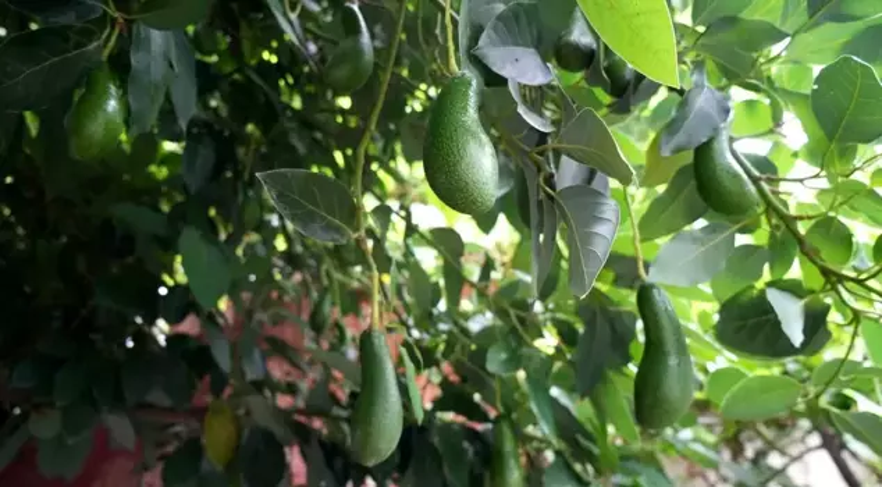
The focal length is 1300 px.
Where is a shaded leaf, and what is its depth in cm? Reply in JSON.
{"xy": [587, 233], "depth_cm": 104.1}
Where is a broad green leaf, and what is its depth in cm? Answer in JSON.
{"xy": [765, 324], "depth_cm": 132.4}
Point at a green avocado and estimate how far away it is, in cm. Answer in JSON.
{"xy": [661, 363], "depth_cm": 118.1}
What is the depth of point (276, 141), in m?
1.651
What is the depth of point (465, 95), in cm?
100.6
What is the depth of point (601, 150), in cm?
104.9
